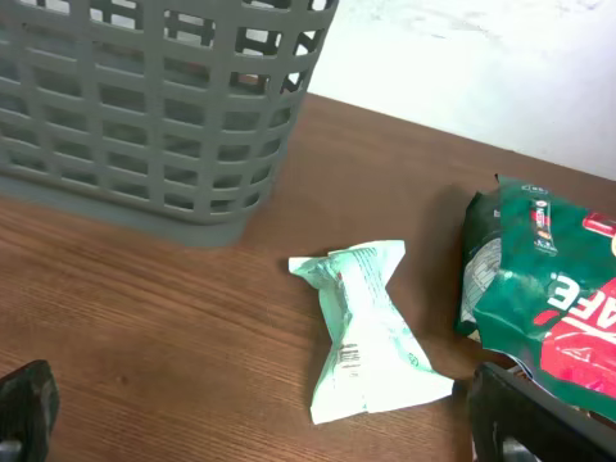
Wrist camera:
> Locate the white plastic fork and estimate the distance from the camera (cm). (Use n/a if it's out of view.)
n/a
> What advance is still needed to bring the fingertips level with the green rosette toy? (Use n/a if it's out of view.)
n/a
